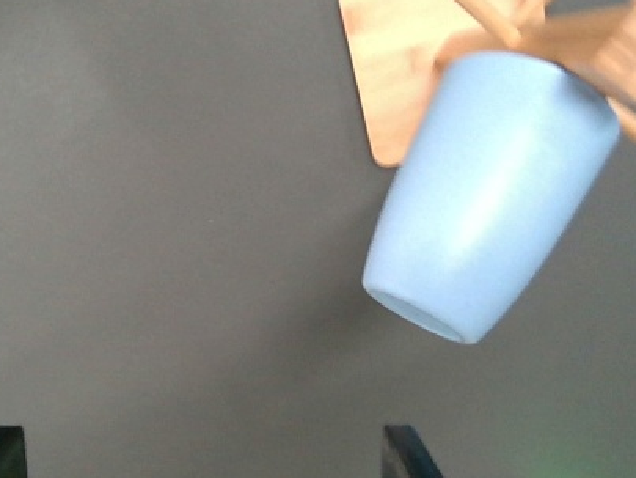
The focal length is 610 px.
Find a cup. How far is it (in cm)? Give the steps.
Pixel: (512, 147)
Opposite edges: (414, 323), (553, 65)
Size in pixels = √((553 − 414)² + (323 − 65)²) = 293 px
Physical size ≈ 11.0 cm
Depth = focal length × physical size ÷ size in pixels = 610 × 11.0 ÷ 293 = 22.9 cm
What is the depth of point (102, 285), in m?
0.626
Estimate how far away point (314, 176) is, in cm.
56.2
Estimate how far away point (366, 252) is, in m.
0.574
